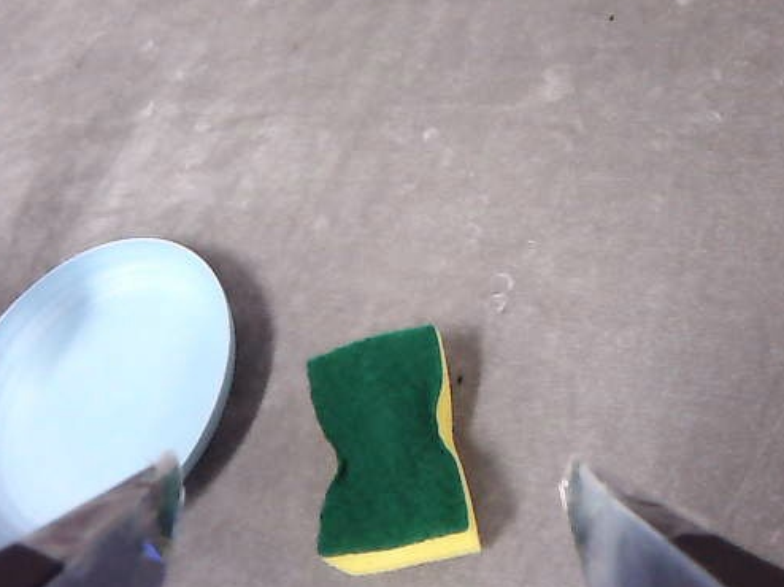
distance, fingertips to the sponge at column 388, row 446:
7 inches.
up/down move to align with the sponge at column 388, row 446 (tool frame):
Down: 3 inches.
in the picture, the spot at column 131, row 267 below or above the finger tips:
Above.
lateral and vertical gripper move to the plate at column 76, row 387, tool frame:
Left: 7 inches / down: 4 inches.
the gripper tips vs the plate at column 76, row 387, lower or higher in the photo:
Lower.
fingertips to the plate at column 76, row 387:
14 inches.
